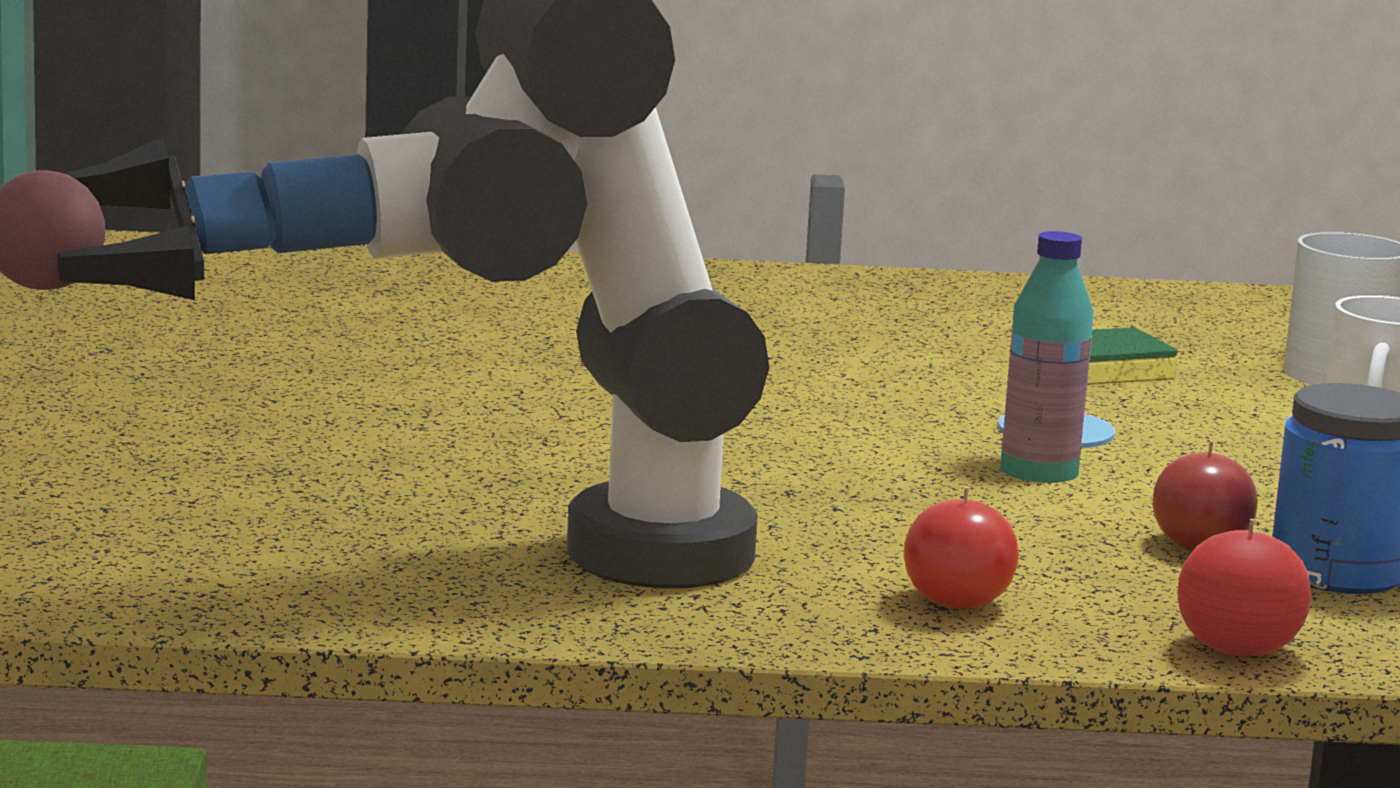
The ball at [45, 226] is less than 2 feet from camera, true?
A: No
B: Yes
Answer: A
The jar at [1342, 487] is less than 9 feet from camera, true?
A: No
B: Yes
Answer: B
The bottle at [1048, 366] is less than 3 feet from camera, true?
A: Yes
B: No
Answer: B
